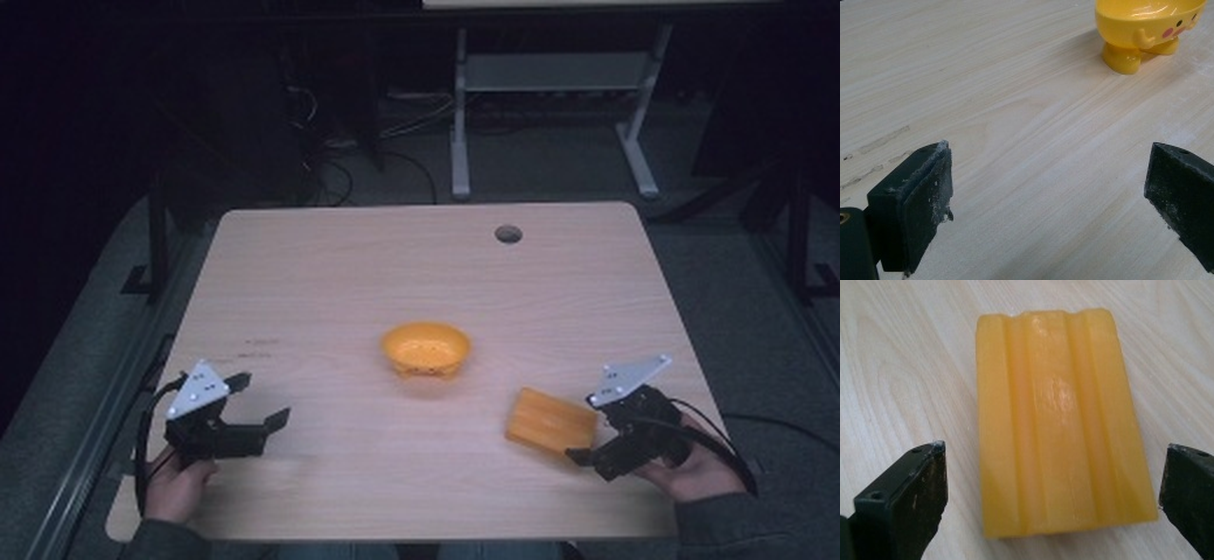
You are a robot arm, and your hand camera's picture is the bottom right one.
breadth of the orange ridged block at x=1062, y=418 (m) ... 0.070
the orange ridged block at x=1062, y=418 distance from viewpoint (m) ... 0.128
